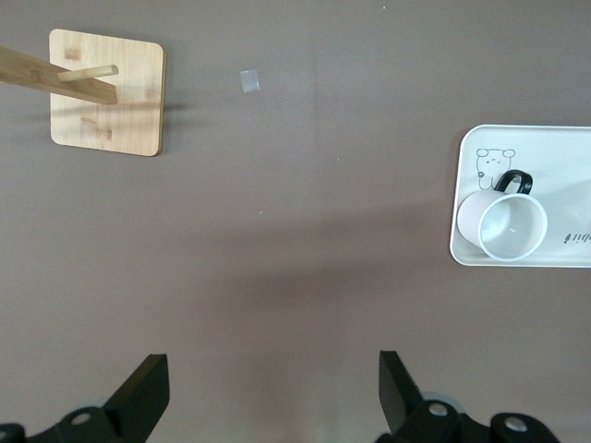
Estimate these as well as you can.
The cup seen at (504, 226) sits 56.1 centimetres from the camera.
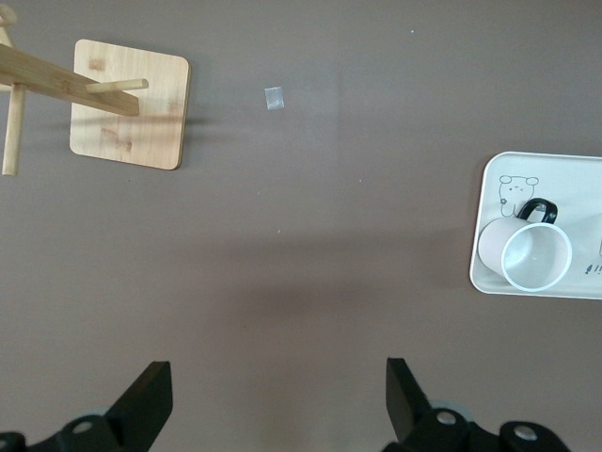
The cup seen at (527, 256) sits 55.8 centimetres from the camera.
